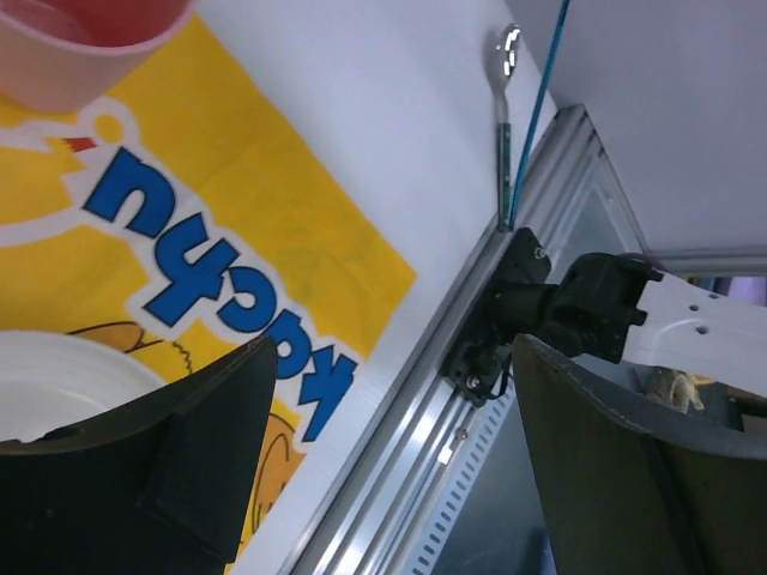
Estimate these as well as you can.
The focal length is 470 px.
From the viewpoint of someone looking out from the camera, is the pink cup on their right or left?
Left.
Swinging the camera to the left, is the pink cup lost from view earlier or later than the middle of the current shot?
Later.
